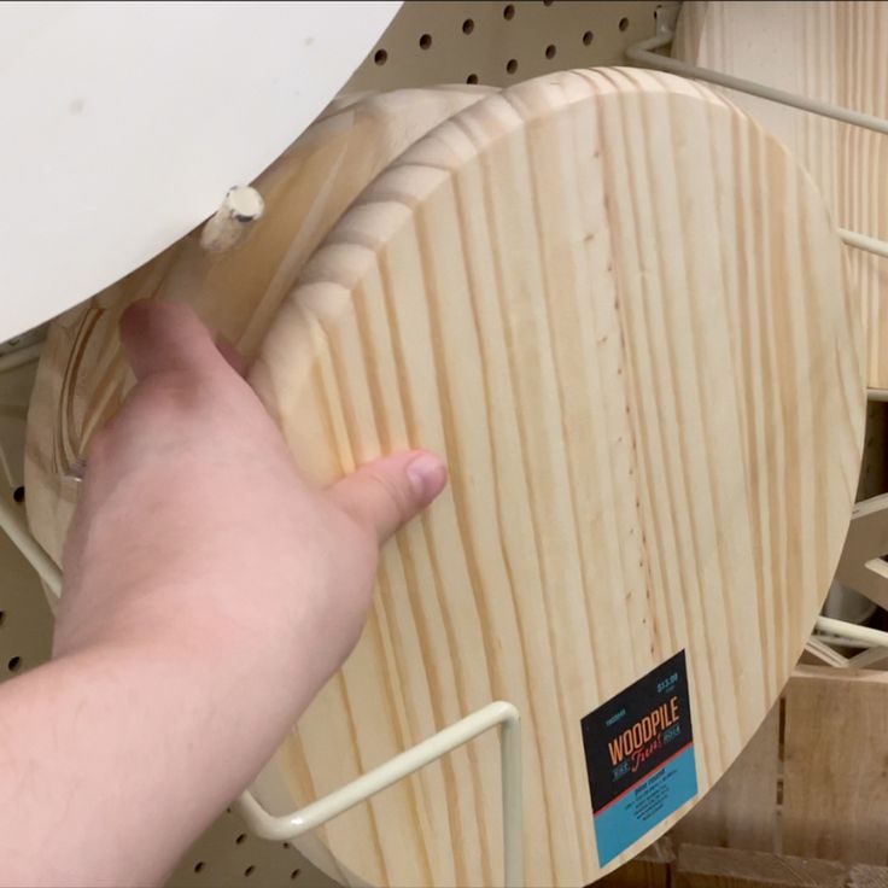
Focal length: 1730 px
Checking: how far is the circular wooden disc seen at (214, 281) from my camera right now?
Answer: About 583 millimetres.
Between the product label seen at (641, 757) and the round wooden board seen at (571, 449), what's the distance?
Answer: About 139 millimetres.
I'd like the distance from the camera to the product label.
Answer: About 684 millimetres.
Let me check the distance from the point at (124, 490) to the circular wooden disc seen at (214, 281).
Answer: About 93 millimetres.
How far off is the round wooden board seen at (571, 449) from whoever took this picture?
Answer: About 625 millimetres.
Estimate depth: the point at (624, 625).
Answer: About 661 millimetres.
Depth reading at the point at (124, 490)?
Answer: About 524 millimetres.
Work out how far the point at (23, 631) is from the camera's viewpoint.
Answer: About 715 millimetres.
